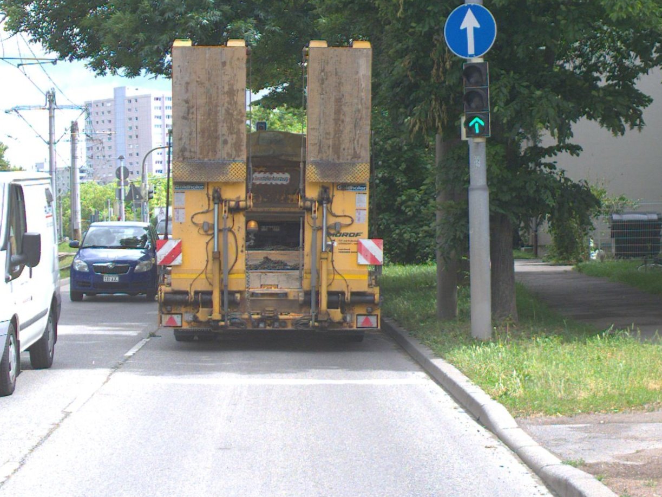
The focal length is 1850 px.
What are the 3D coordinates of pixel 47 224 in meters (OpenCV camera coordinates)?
(-2.65, -0.23, 17.32)

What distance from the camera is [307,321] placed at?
2065cm

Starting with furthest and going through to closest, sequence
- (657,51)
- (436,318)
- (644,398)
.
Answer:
(436,318) → (657,51) → (644,398)

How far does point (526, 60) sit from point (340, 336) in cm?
389

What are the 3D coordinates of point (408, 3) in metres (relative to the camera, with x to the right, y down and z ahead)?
(0.89, -2.77, 21.20)

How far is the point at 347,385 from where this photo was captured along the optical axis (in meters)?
17.2

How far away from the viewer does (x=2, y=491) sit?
10.4 m

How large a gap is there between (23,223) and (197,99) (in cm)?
412

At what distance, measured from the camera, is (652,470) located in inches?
431

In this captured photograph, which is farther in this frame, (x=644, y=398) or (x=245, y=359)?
(x=245, y=359)

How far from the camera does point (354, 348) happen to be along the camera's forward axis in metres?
21.9

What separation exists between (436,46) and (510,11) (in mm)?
2246

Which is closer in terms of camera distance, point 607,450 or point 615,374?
point 607,450

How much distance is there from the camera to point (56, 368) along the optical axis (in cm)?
1879

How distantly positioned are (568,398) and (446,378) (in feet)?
10.8

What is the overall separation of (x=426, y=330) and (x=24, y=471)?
12135mm

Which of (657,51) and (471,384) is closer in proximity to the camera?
(471,384)

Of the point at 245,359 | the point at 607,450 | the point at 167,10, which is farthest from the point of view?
the point at 167,10

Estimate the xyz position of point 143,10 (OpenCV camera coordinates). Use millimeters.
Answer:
(-2795, -3518, 27575)

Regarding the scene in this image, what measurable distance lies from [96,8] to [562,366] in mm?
16123

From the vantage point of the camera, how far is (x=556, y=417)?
13.9 metres

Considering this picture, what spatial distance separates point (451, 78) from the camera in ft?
71.1

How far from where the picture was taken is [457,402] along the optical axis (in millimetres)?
15653
